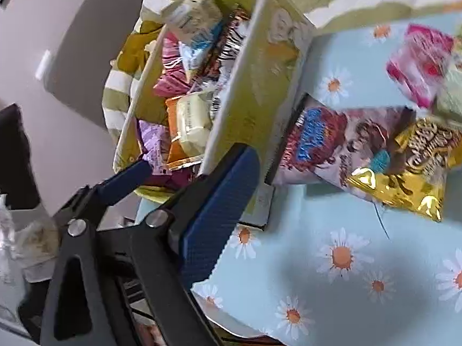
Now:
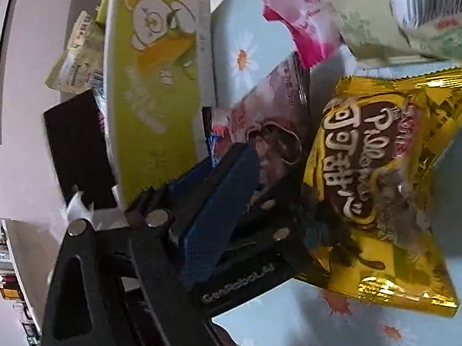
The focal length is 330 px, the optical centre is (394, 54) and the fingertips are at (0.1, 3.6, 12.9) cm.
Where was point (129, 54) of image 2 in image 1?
[263, 42]
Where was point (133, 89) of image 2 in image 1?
[256, 66]
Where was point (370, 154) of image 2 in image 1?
[437, 142]
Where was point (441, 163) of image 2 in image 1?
[456, 171]
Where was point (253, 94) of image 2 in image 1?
[371, 109]
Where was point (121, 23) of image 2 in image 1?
[265, 18]
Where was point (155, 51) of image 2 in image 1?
[276, 48]
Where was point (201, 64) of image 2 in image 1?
[295, 72]
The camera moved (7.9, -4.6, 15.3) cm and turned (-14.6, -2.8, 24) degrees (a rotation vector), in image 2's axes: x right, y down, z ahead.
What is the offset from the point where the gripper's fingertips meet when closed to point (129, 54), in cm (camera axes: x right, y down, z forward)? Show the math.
In image 1: (263, 42)
Lens distortion: too large to triangulate
Depth by eye: about 21.9 cm
Right of the camera: about -23.1 cm
Down from the camera: about 0.0 cm
From the fingertips = (right, down, depth) - fingertips = (-23.1, 0.0, 21.9) - (0.1, 3.6, 12.9) = (-23.2, -3.6, 9.0) cm
Is that point where the fingertips would close? no
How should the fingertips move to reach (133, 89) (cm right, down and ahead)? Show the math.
In image 1: (256, 66)
Lens distortion: too large to triangulate
Depth by eye: about 21.5 cm
Right of the camera: about -22.2 cm
Down from the camera: about 3.0 cm
From the fingertips = (right, down, depth) - fingertips = (-22.2, 3.0, 21.5) - (0.1, 3.6, 12.9) = (-22.3, -0.6, 8.6) cm
Is that point where the fingertips would close? no
